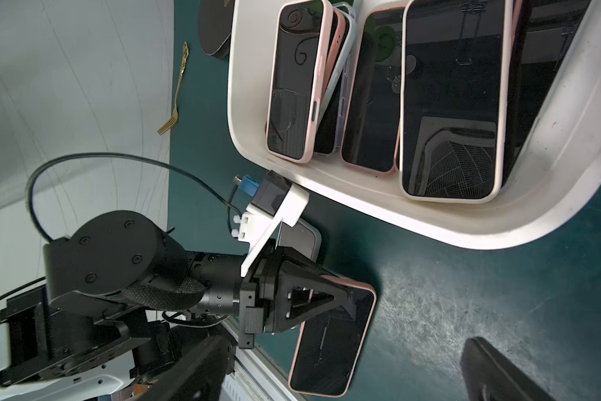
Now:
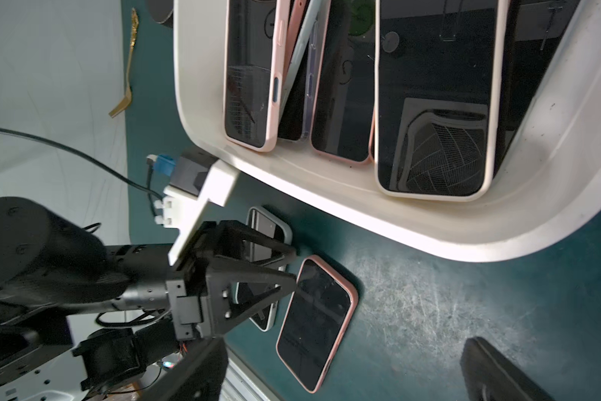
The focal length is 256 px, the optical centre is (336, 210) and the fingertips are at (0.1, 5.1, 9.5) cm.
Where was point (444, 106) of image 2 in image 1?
[458, 124]
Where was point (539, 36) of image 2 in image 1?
[548, 59]
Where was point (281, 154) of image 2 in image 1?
[315, 165]
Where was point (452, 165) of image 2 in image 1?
[468, 175]
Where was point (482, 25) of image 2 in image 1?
[494, 50]
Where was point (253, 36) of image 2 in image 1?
[283, 63]
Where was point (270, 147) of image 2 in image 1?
[307, 159]
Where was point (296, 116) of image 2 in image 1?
[329, 133]
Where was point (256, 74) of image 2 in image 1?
[284, 96]
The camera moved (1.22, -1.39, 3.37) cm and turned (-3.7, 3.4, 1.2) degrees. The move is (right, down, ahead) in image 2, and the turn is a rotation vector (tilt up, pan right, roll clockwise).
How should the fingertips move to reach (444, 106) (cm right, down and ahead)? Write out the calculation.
Same point in image 1: (458, 124)
Lens distortion: small
With the camera's turn undone = (458, 124) rotated by (3.7, -3.4, -1.2) degrees = (441, 105)
Shift in x = 441 - 444 = -3 px, too small to triangulate
Depth ≈ 15.6 cm
Right of the camera ≈ 6.5 cm
Down from the camera ≈ -5.9 cm
From the fingertips = (right, down, depth) - fingertips = (6.5, -5.9, 15.6) - (0.1, 5.1, 9.5) = (6.4, -11.0, 6.1) cm
Between the fingers? no
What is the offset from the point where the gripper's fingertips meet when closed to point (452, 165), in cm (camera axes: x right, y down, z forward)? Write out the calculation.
Same point in image 1: (468, 175)
Lens distortion: small, but non-square pixels can throw off triangulation
Depth ≈ 15.8 cm
Right of the camera ≈ 7.1 cm
Down from the camera ≈ -2.5 cm
From the fingertips = (right, down, depth) - fingertips = (7.1, -2.5, 15.8) - (0.1, 5.1, 9.5) = (7.0, -7.6, 6.3) cm
Between the fingers? no
